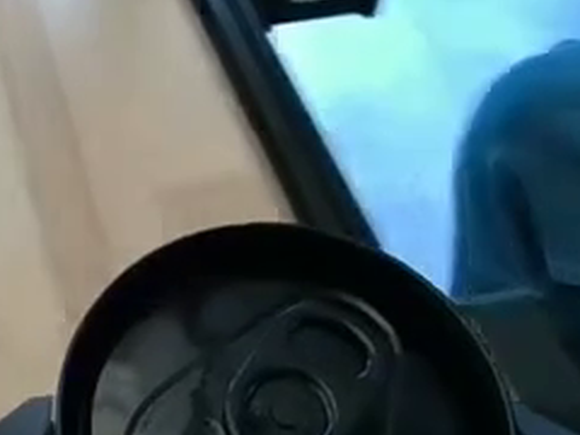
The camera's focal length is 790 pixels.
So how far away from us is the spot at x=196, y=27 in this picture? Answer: around 34.4 cm
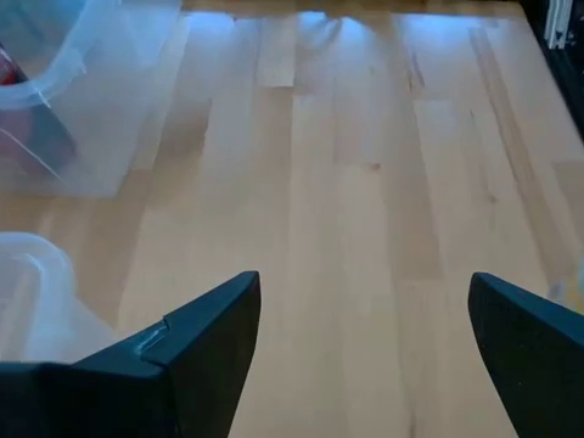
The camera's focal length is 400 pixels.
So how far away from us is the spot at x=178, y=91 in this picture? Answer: around 47.1 cm
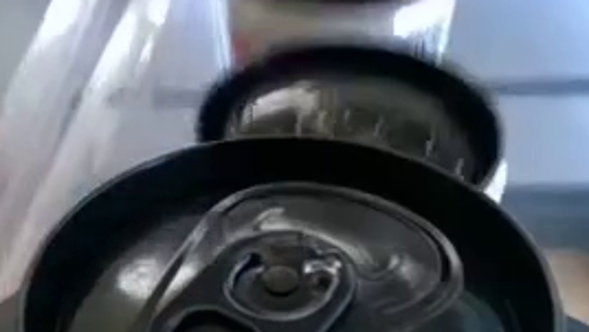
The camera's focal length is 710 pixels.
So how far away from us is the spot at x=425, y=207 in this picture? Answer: around 9.0 cm
